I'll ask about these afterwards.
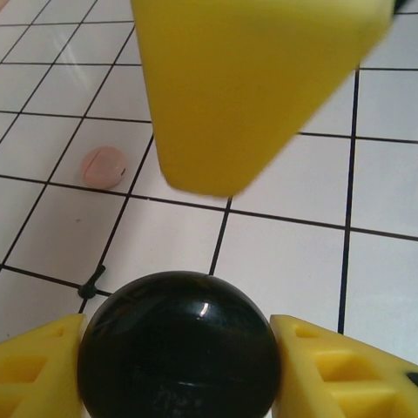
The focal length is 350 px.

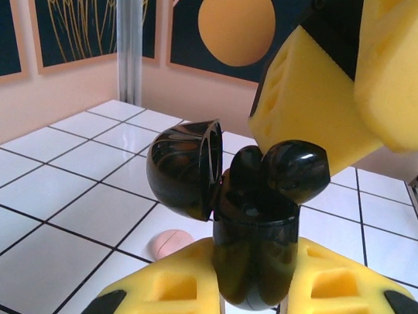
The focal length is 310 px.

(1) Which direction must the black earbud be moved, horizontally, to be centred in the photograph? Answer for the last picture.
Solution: Left
